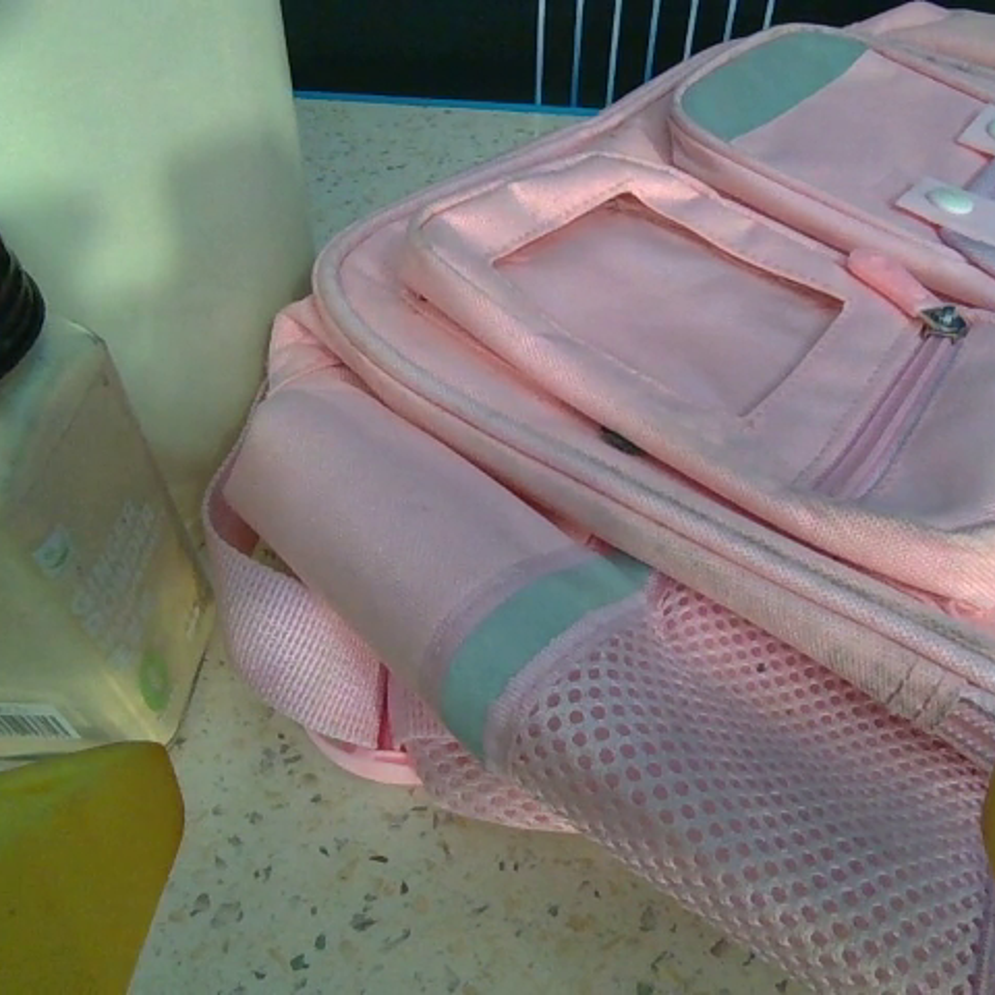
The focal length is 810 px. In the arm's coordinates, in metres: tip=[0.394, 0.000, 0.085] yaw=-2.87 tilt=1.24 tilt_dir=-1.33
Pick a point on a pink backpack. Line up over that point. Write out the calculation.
Pink backpack: pixel (772, 417)
Spot straight below the gripper: (544, 962)
Gap right in the picture ≈ 0.044 m
Gap up in the picture ≈ 0.096 m
Picture right, in the arm's axes = (cos(yaw), sin(yaw)) = (cos(-2.87), sin(-2.87)) = (-0.963, -0.268)
Picture up, in the arm's axes = (-sin(yaw), cos(yaw)) = (0.268, -0.963)
Move = gap right × picture right + gap up × picture up = 0.044 × (-0.963, -0.268) + 0.096 × (0.268, -0.963) = (-0.017, -0.104) m
New position = tip + move = (0.394, 0.000) + (-0.017, -0.104) = (0.377, -0.104) m
Distance to move = √((-0.017)² + (-0.104)²) = 0.105 m
Lined up before moving (within 0.02 m)? 0.105 ≥ 0.02, so no
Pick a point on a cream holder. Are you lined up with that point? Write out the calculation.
Cream holder: pixel (131, 164)
Spot straight below the gripper: (544, 962)
Gap right in the picture ≈ -0.083 m
Gap up in the picture ≈ 0.103 m
Picture right, in the arm's axes = (cos(yaw), sin(yaw)) = (cos(-2.87), sin(-2.87)) = (-0.963, -0.268)
Picture up, in the arm's axes = (-sin(yaw), cos(yaw)) = (0.268, -0.963)
Move = gap right × picture right + gap up × picture up = -0.083 × (-0.963, -0.268) + 0.103 × (0.268, -0.963) = (0.108, -0.077) m
New position = tip + move = (0.394, 0.000) + (0.108, -0.077) = (0.502, -0.077) m
Distance to move = √(0.108² + (-0.077)²) = 0.133 m
Lined up (within 0.02 m)? 0.133 ≥ 0.02, so no
